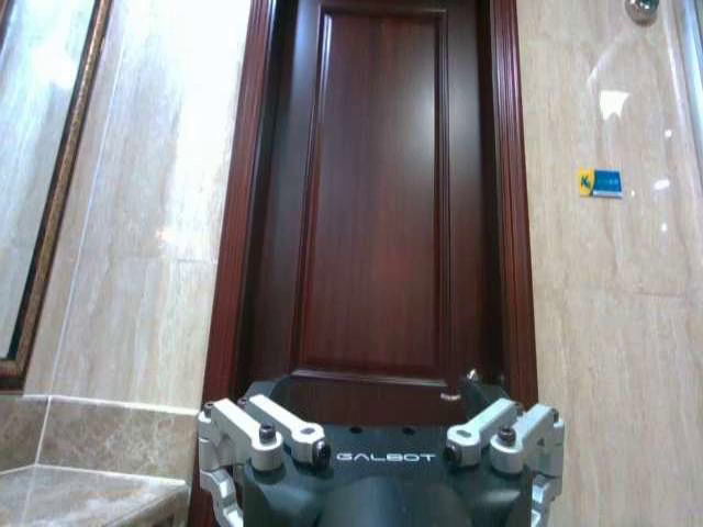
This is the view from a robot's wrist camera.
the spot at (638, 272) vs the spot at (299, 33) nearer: the spot at (638, 272)
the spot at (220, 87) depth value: 110 cm
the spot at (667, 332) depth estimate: 92 cm
